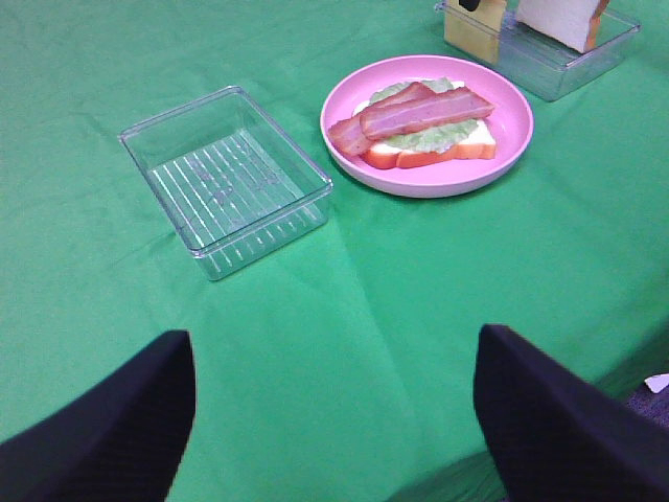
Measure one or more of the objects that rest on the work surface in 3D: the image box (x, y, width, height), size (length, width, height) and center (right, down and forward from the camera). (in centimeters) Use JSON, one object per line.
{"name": "clear plastic basket", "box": [119, 87, 213, 193], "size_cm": [19.2, 13.2, 4.8], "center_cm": [-10.3, -7.3, 49.1]}

